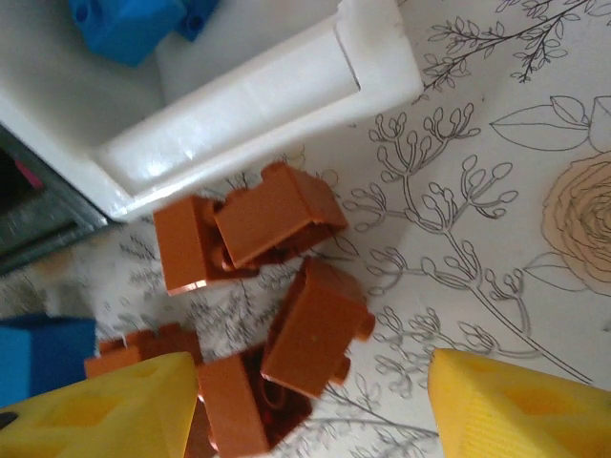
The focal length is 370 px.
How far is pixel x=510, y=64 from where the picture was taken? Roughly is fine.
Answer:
About 116 mm.
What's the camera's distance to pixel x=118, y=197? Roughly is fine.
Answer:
About 135 mm.
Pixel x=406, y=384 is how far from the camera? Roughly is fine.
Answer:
About 124 mm.
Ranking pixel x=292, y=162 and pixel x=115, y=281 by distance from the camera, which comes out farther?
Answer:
Pixel x=115, y=281.
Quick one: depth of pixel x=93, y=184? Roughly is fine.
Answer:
About 132 mm.
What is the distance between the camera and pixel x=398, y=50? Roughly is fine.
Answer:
About 93 mm.
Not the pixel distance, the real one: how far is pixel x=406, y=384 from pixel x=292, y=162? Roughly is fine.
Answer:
About 90 mm.
